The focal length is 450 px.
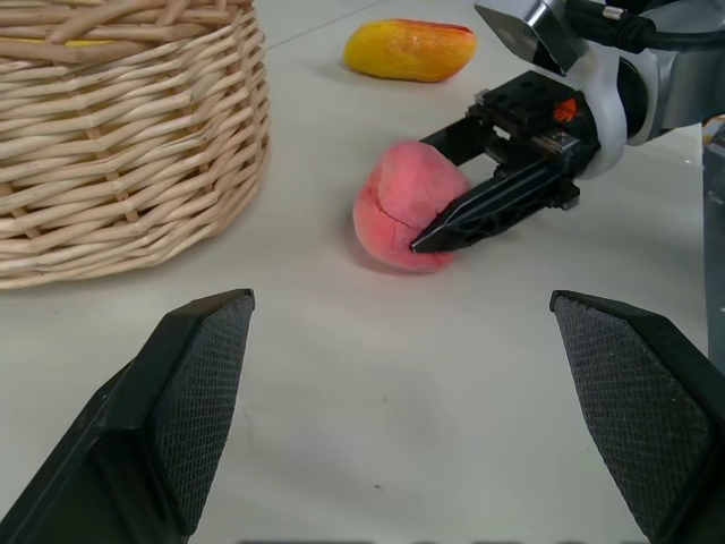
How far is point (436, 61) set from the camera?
0.380 m

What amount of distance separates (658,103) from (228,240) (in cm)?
21.5

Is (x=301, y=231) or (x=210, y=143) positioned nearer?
(x=210, y=143)

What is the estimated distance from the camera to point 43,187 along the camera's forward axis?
6.15 inches

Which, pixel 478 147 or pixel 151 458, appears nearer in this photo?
pixel 151 458

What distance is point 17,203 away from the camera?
15.5 cm

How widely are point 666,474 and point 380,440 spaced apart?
4.42 inches

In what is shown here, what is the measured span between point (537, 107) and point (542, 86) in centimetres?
1.5

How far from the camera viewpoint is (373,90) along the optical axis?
1.241 ft

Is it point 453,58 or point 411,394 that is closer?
point 411,394

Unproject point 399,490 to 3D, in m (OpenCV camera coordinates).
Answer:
(0.013, 0.075, 0.155)

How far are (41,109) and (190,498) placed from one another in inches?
5.34

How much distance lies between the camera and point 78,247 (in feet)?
0.579

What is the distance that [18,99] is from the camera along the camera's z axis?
13.8cm

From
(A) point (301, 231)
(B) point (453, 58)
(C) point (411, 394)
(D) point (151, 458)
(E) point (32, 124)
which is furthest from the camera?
(B) point (453, 58)

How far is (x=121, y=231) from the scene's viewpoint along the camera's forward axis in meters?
0.177

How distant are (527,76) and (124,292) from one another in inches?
8.64

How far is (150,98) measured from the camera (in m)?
0.158

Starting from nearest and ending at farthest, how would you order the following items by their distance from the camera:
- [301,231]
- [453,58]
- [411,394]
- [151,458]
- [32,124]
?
[151,458] → [32,124] → [411,394] → [301,231] → [453,58]

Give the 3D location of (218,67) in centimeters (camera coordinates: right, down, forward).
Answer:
(-5.7, -8.2, 17.5)

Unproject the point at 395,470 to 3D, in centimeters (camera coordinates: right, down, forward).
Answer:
(1.2, 7.1, 15.9)

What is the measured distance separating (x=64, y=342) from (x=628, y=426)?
0.636ft

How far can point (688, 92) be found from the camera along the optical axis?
0.205m
